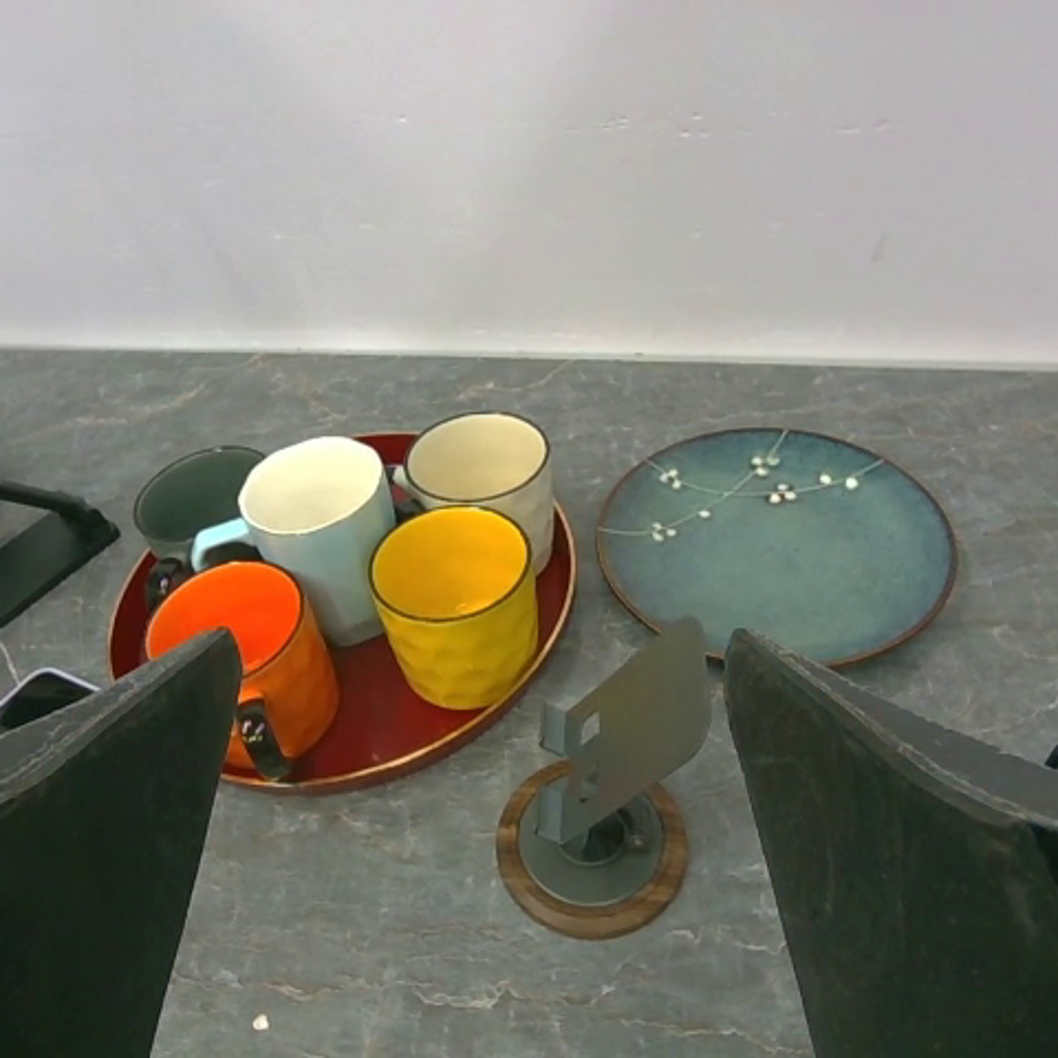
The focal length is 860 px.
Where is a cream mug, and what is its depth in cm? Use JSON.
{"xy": [481, 457], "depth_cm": 54.2}
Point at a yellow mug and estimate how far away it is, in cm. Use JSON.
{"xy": [452, 571], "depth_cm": 50.4}
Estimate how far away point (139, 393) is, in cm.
81.2
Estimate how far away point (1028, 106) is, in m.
0.57
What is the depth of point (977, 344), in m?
0.69
